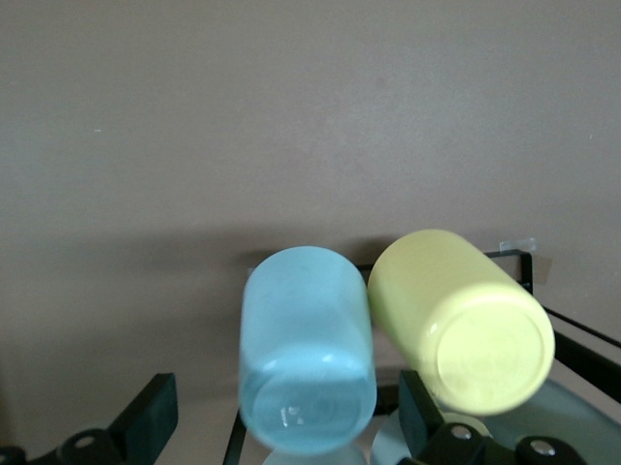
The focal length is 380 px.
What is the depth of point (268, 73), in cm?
28.6
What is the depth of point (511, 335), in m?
0.156
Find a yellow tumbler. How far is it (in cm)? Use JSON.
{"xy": [465, 324], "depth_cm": 15.5}
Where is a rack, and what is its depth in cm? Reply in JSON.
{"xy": [520, 258], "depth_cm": 31.4}
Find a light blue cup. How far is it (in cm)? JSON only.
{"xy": [308, 362], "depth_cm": 15.7}
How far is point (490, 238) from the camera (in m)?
0.313
